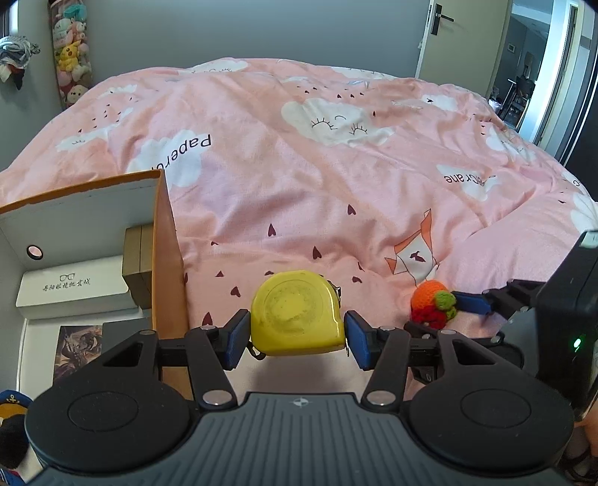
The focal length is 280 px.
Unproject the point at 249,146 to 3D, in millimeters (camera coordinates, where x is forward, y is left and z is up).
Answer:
(355, 67, 138)

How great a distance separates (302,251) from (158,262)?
0.181m

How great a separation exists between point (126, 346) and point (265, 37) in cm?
187.4

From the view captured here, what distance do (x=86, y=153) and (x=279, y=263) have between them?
40.5 cm

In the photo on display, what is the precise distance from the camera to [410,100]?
74.1 cm

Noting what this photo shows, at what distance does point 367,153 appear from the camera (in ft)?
1.379

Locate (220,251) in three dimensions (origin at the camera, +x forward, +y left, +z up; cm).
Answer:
(30.3, 8.9, -0.3)

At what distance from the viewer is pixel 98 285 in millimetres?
212

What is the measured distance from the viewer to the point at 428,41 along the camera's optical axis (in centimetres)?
137.1

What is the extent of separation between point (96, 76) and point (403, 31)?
2140mm

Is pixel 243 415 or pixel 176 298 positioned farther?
pixel 176 298

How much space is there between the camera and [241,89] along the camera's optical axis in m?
0.436

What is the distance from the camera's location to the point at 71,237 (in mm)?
208

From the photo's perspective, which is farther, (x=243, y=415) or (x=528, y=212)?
(x=528, y=212)

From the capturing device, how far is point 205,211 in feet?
1.106

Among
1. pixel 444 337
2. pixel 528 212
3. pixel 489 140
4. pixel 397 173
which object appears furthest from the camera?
pixel 489 140

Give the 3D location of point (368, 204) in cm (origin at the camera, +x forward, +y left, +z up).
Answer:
(34.5, -8.8, 5.7)

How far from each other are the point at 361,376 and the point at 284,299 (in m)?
0.119

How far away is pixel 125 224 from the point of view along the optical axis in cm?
22.5

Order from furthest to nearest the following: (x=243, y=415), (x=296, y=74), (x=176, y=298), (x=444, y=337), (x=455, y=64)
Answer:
(x=455, y=64) > (x=296, y=74) > (x=176, y=298) > (x=444, y=337) > (x=243, y=415)

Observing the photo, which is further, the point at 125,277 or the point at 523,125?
the point at 523,125

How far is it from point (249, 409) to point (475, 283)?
0.245 meters

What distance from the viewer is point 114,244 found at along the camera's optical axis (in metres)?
0.235
